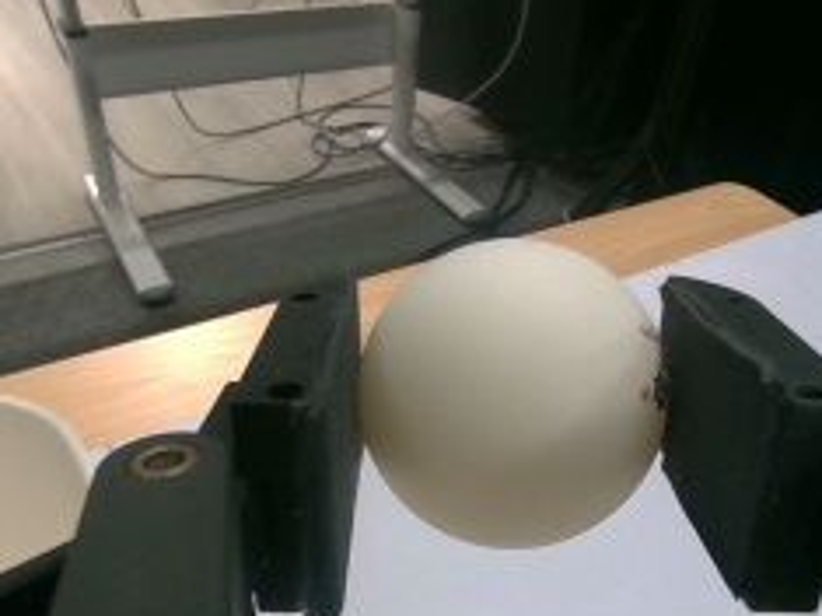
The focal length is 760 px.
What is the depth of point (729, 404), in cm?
9.3
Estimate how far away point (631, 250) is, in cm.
60.3
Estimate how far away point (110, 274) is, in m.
1.57
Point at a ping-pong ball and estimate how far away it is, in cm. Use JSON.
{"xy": [508, 414], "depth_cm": 10.3}
